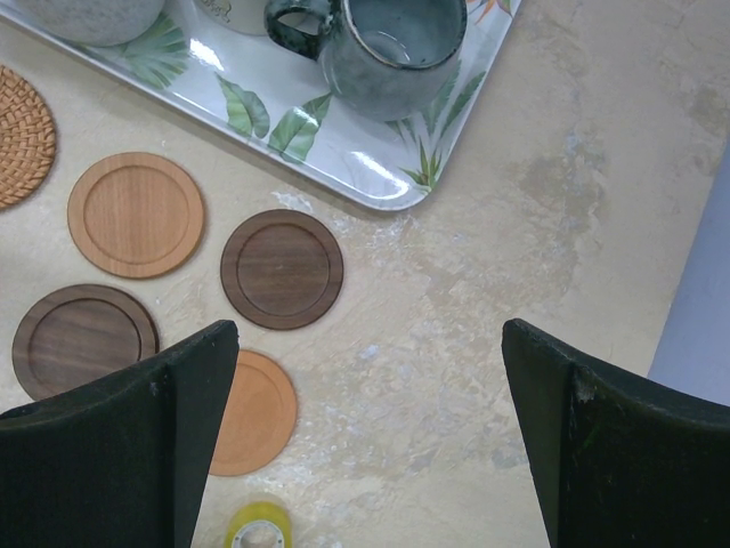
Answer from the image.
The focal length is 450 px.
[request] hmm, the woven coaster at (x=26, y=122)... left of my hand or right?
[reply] left
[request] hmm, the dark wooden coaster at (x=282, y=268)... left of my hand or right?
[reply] left
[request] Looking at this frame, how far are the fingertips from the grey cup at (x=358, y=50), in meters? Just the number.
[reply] 0.19
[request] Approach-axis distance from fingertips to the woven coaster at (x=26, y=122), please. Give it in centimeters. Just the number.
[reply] 19
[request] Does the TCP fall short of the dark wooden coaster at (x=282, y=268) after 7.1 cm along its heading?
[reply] yep
